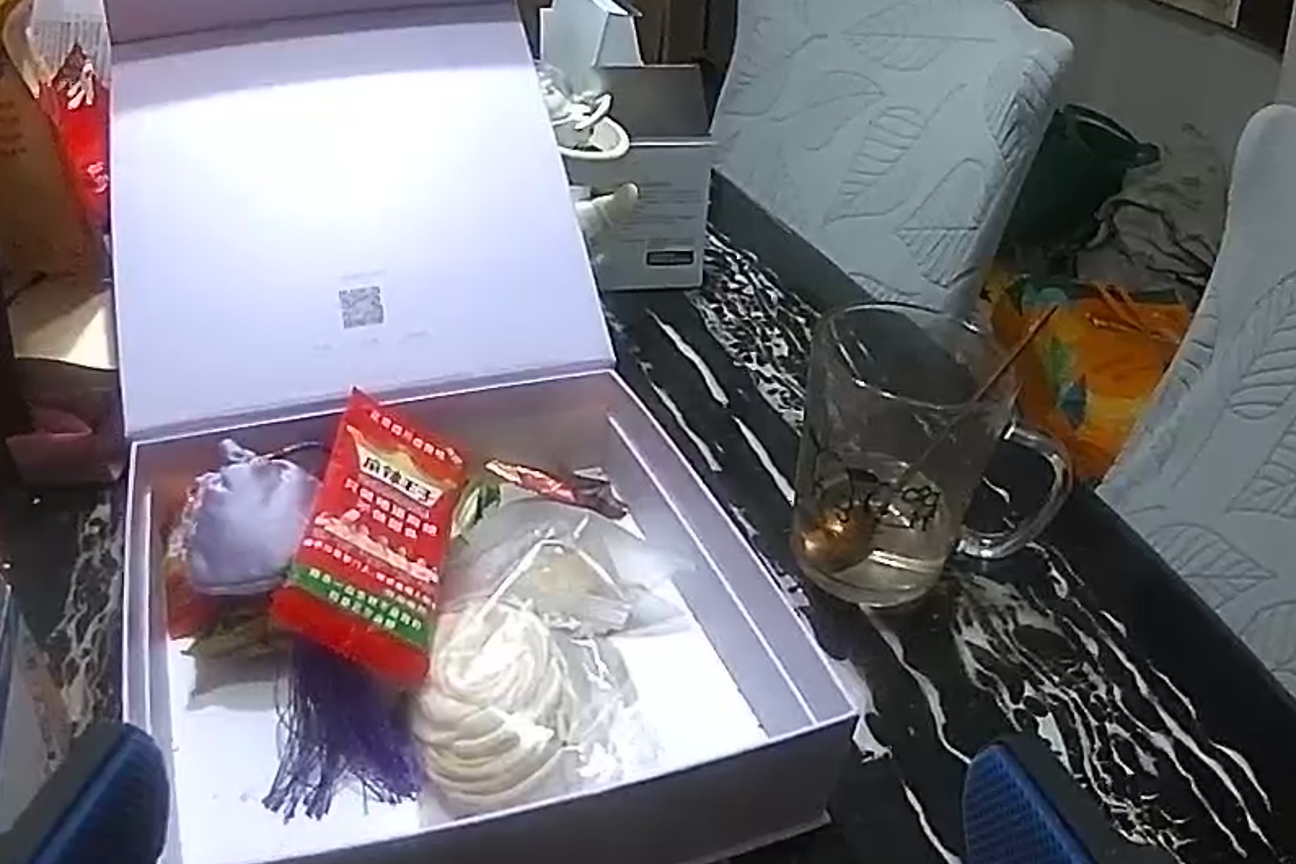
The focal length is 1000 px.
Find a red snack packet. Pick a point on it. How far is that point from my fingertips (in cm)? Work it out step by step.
Where the fingertips would meet: at (553, 708), depth ≈ 13.1 cm
Red snack packet: at (365, 576), depth ≈ 34.1 cm
Forward = object depth - fingertip depth = 34.1 - 13.1 = 21.0 cm
Right of the fingertips ≈ -6.5 cm
Down from the fingertips ≈ 1.0 cm
Total distance = sqrt(forward^2 + right^2 + down^2) = sqrt(21.0^2 + (-6.5)^2 + 1.0^2) = 22.0 cm
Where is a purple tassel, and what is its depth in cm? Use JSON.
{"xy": [338, 714], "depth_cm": 33.6}
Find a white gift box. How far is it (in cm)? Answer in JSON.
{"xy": [338, 193], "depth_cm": 45.2}
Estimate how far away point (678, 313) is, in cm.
63.5
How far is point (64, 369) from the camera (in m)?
0.436
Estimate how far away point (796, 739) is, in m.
0.284
